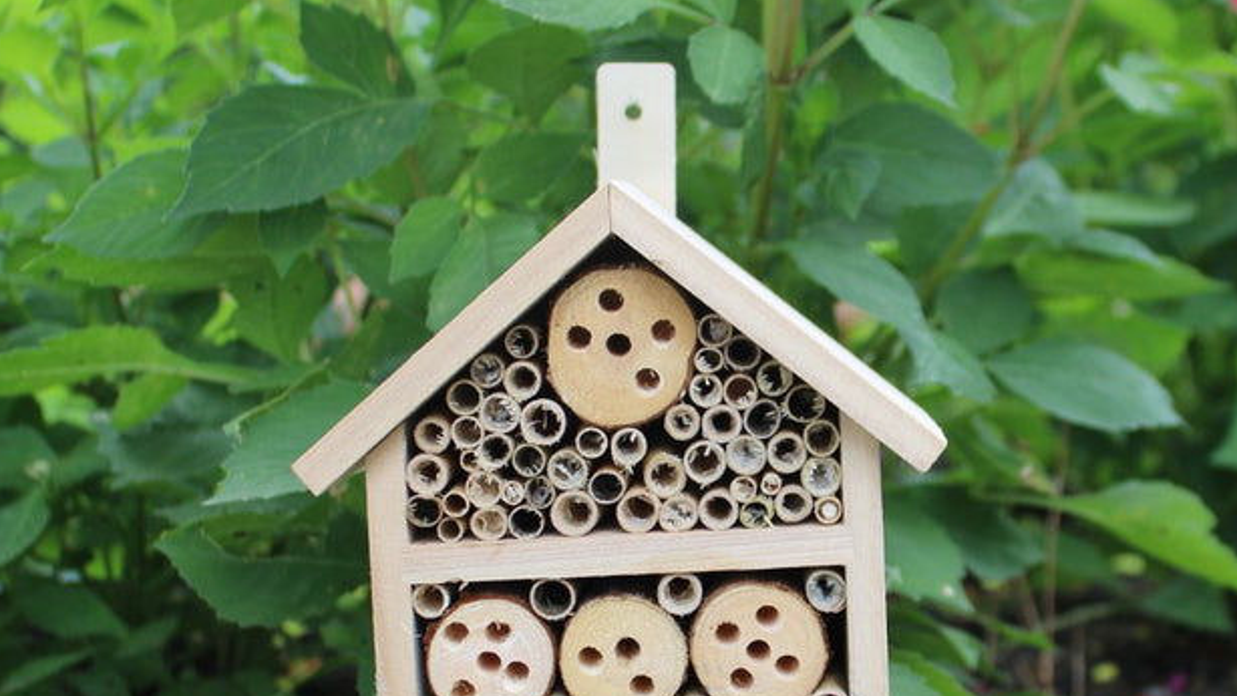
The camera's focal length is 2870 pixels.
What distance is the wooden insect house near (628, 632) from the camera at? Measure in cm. 84.5
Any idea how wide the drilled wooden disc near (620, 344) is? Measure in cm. 4.2
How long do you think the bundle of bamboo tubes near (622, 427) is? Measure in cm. 12.5
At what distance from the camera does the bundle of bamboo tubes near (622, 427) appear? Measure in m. 0.841
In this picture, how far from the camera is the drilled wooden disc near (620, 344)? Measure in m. 0.838
